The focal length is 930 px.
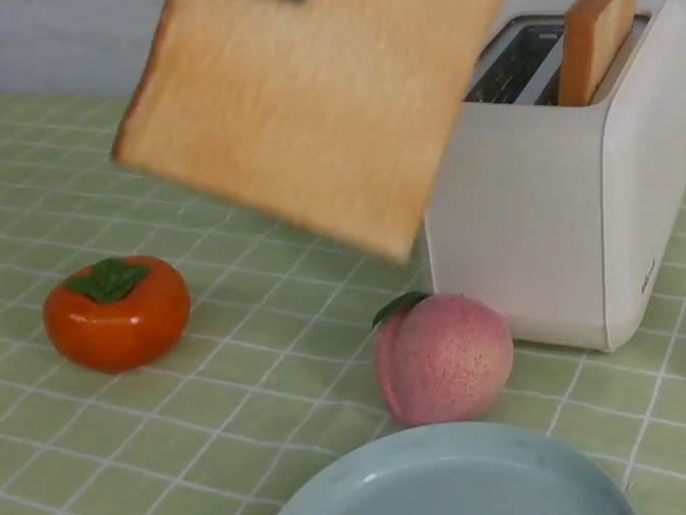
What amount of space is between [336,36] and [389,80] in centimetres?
2.6

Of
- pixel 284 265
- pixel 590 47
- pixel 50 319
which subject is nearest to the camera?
pixel 590 47

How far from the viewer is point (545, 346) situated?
573 mm

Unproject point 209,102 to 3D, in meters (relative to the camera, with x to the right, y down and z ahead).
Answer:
(-0.047, -0.055, 0.340)

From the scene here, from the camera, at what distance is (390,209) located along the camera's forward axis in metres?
0.355

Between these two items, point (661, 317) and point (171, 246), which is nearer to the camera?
point (661, 317)

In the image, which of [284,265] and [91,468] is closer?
[91,468]

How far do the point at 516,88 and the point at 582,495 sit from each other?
239 millimetres

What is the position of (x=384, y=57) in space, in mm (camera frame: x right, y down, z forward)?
(15, -75, 350)

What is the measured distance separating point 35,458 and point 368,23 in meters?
0.369

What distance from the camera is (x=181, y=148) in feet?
1.122

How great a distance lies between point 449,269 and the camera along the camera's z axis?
0.543 meters

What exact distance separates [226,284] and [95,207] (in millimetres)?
211

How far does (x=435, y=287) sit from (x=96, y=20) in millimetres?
675

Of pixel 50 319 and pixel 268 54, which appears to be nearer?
pixel 268 54

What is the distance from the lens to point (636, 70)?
503 mm

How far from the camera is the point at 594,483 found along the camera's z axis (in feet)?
1.490

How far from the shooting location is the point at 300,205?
0.353 m

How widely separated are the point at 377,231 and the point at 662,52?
0.275 meters

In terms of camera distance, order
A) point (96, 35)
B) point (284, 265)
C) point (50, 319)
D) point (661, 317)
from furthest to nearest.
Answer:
point (96, 35), point (284, 265), point (50, 319), point (661, 317)

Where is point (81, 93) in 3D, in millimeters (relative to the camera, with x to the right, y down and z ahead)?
(-300, -191, 1136)

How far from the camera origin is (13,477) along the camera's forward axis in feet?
1.880

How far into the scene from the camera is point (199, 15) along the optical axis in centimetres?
33.0
